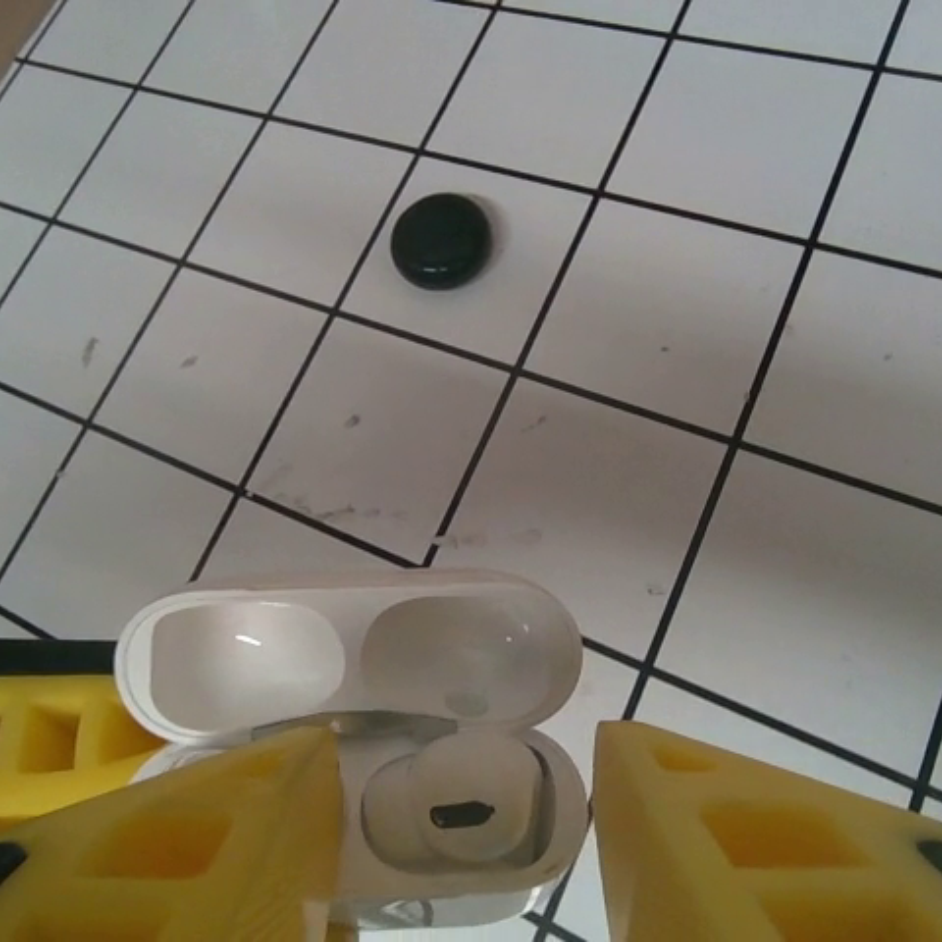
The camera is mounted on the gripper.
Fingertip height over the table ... 8.7 inches
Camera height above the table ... 12.5 inches
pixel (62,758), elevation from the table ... 8.4 inches
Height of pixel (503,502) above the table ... 0.0 inches
